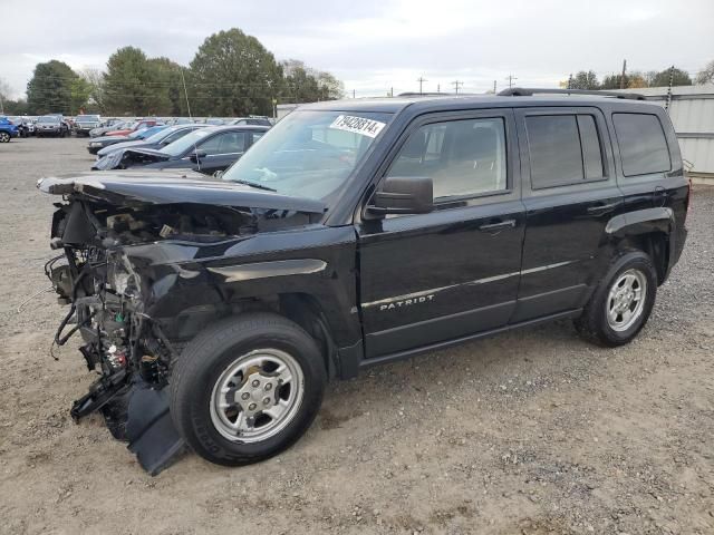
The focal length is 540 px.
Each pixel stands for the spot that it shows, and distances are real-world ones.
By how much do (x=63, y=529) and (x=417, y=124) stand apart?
279 cm

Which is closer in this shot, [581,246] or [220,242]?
[220,242]

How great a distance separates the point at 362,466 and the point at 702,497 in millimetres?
1733

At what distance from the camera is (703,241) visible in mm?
8188

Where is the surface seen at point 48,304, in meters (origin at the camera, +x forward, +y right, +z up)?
(5.28, -3.03, -0.37)

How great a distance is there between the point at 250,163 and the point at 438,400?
6.95ft

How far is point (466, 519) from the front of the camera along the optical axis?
2.57 meters

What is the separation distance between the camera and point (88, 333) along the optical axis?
323 centimetres

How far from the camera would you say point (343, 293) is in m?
2.98

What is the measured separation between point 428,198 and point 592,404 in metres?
1.93

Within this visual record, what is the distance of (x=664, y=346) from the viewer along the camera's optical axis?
4492mm

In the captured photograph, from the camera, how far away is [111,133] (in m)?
27.1

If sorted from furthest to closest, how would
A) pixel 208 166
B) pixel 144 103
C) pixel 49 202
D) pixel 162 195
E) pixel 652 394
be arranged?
pixel 144 103
pixel 49 202
pixel 208 166
pixel 652 394
pixel 162 195

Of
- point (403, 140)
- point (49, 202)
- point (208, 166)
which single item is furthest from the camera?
point (49, 202)

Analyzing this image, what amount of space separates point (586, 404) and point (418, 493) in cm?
151

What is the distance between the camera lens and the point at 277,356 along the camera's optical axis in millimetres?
2875

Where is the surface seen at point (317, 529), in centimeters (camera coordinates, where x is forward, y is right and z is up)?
(252, -19, -123)

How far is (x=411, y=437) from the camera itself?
3230 mm

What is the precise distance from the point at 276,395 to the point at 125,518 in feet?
3.00

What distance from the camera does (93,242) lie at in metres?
3.16

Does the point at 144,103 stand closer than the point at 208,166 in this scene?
No

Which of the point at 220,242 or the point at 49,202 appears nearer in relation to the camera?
the point at 220,242

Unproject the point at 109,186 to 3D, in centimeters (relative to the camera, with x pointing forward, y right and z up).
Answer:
(257, -118, 39)
